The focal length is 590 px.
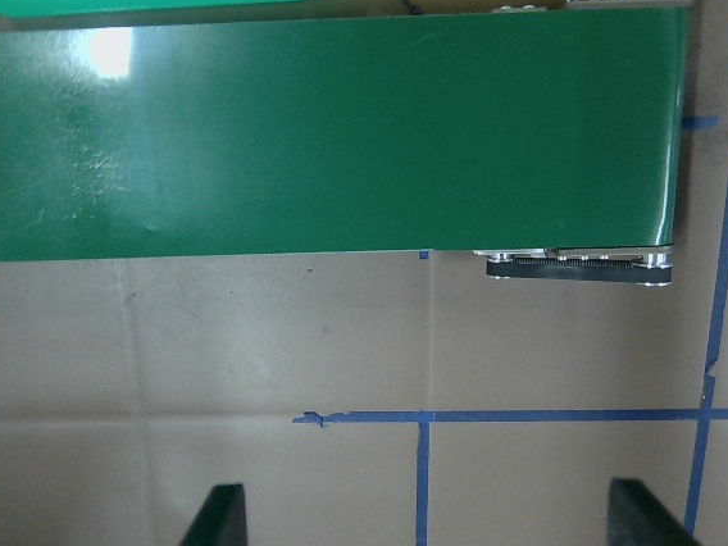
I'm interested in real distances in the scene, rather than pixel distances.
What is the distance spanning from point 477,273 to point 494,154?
122 millimetres

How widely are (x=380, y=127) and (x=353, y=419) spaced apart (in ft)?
0.843

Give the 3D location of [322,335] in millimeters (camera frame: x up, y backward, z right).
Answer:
(-52, -496, -35)

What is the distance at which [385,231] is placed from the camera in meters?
0.398

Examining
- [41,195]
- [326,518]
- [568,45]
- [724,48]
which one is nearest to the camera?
[568,45]

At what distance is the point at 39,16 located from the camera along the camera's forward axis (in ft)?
1.362

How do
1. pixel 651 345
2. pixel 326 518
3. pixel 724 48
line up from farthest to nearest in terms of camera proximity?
pixel 326 518 > pixel 651 345 > pixel 724 48

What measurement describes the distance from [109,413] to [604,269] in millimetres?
424

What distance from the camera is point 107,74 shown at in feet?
1.258

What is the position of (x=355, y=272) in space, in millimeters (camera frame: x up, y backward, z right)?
(0, -482, -7)

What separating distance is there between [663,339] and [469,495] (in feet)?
0.704

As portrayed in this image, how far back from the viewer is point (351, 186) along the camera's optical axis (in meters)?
0.393

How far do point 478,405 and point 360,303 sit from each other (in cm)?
13.6

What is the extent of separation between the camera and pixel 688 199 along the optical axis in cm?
45.5

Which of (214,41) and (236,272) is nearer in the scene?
(214,41)

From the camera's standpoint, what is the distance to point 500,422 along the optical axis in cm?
50.7

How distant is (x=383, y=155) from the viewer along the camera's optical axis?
38.7 cm

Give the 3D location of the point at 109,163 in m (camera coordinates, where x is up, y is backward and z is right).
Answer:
(0.072, -0.397, -0.168)

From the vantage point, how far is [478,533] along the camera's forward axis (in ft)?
1.749

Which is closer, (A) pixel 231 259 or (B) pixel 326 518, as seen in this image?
(A) pixel 231 259

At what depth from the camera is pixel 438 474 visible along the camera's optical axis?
20.52 inches

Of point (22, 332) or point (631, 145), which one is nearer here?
point (631, 145)

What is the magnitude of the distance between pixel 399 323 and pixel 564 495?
21.8 cm
